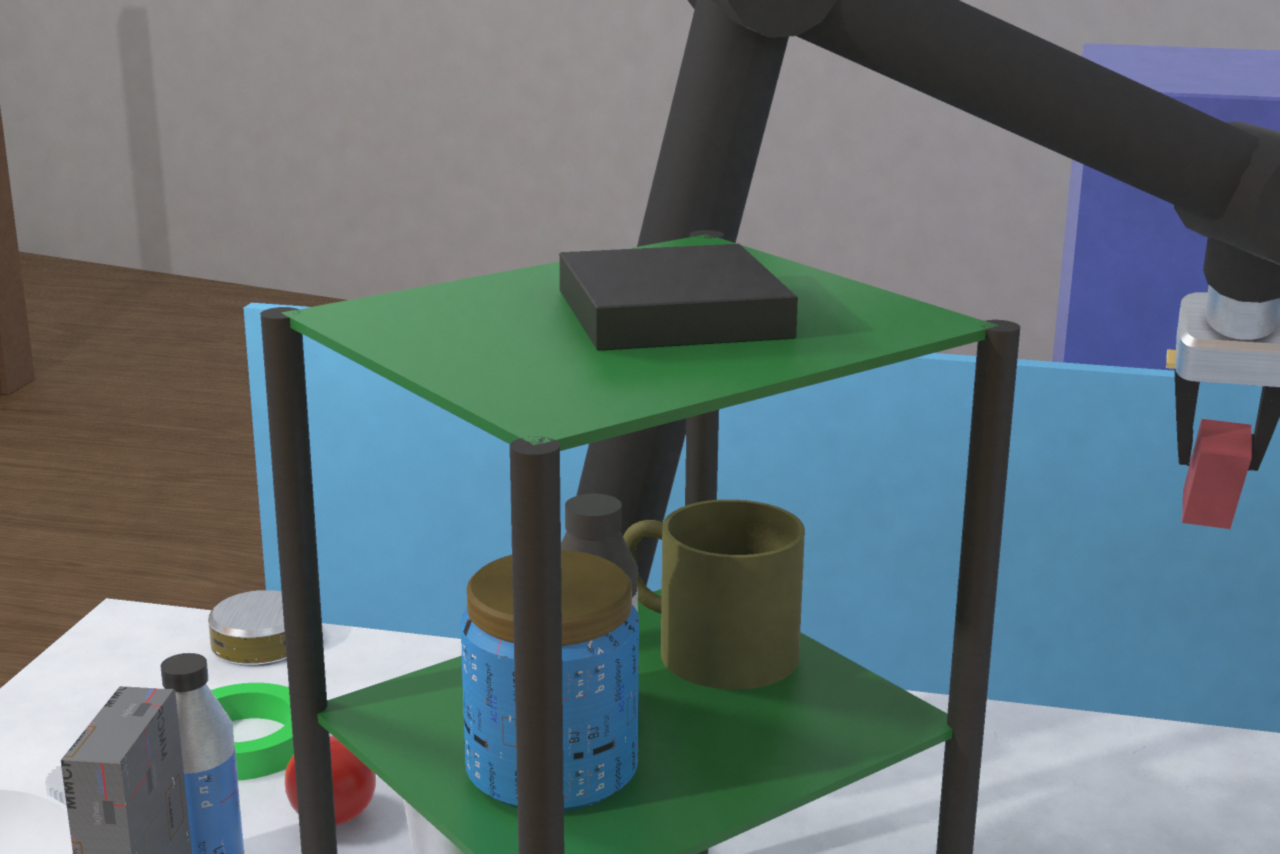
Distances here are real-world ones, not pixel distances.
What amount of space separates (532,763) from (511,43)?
396.9cm

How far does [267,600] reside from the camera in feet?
4.864

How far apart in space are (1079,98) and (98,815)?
739 mm

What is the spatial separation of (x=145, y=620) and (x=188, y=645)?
0.228ft

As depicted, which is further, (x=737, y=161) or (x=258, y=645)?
(x=258, y=645)

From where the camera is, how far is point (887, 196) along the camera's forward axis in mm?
4188

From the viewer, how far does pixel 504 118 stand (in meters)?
4.578

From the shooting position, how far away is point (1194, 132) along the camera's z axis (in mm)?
1063

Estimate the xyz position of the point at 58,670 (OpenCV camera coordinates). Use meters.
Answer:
(-0.497, 0.208, 1.433)

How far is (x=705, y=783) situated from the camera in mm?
855

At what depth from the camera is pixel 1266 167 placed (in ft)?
3.465

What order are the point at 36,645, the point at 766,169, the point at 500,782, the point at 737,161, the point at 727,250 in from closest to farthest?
the point at 500,782
the point at 727,250
the point at 737,161
the point at 36,645
the point at 766,169

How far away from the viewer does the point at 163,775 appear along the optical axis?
104.3 cm

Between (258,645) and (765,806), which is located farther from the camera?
(258,645)

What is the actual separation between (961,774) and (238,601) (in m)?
0.778

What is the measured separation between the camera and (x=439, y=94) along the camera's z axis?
4.640 meters

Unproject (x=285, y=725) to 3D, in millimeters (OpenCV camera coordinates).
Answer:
(-276, 232, 1305)
